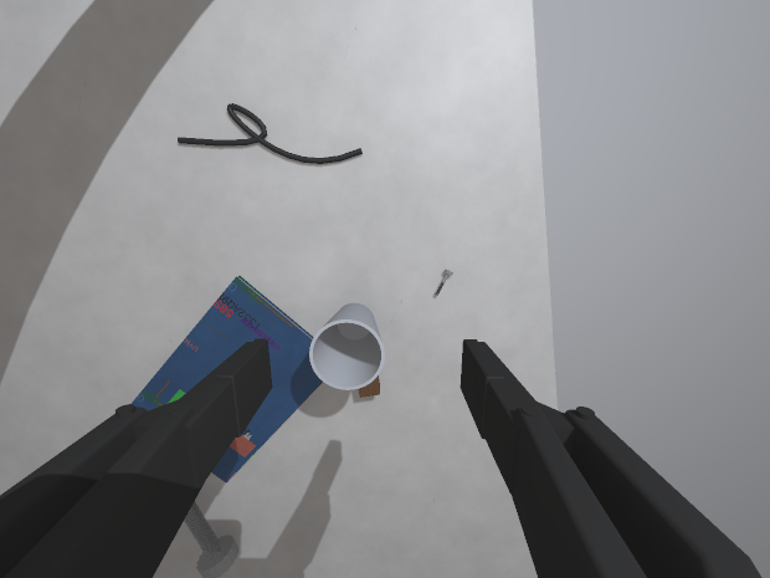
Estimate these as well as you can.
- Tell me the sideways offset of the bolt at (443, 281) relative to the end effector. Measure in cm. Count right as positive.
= +7.4
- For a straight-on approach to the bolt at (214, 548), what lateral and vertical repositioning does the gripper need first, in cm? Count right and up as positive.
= (-20.8, -34.5)
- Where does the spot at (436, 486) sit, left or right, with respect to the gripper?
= right
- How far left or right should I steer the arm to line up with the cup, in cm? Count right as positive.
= -3.1
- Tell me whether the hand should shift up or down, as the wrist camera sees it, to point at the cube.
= down
